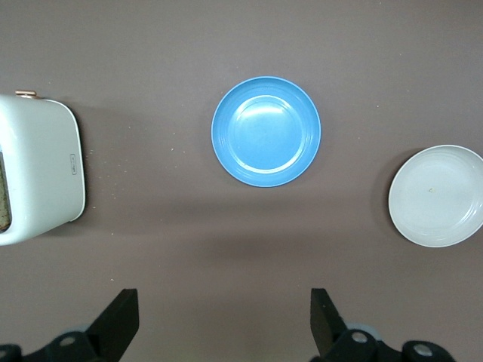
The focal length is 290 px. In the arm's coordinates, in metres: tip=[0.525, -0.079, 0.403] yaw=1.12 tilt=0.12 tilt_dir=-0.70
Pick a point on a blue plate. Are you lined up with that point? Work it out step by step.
Blue plate: at (266, 127)
Going straight down, the gripper lands at: (244, 175)
Error right in the image ≈ 0.042 m
Error up in the image ≈ 0.088 m
Image right, in the arm's axes = (cos(yaw), sin(yaw)) = (cos(1.12), sin(1.12)) = (0.436, 0.900)
Image up, in the arm's axes = (-sin(yaw), cos(yaw)) = (-0.900, 0.436)
Move = error right · image right + error up · image up = 0.042 · (0.436, 0.900) + 0.088 · (-0.900, 0.436) = (-0.061, 0.076) m
New position = tip + move = (0.525, -0.079) + (-0.061, 0.076) = (0.464, -0.003) m
Distance to move = √((-0.061)² + 0.076²) = 0.097 m
Lined up (within 0.02 m)? 0.097 ≥ 0.02, so no
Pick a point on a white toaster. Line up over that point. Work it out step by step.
White toaster: at (42, 188)
Going straight down, the gripper lands at: (244, 175)
Error right in the image ≈ -0.308 m
Error up in the image ≈ 0.004 m
Image right, in the arm's axes = (cos(yaw), sin(yaw)) = (cos(1.12), sin(1.12)) = (0.436, 0.900)
Image up, in the arm's axes = (-sin(yaw), cos(yaw)) = (-0.900, 0.436)
Move = error right · image right + error up · image up = -0.308 · (0.436, 0.900) + 0.004 · (-0.900, 0.436) = (-0.138, -0.275) m
New position = tip + move = (0.525, -0.079) + (-0.138, -0.275) = (0.387, -0.354) m
Distance to move = √((-0.138)² + (-0.275)²) = 0.308 m
Already lined up (within 0.02 m)? 0.308 ≥ 0.02, so no
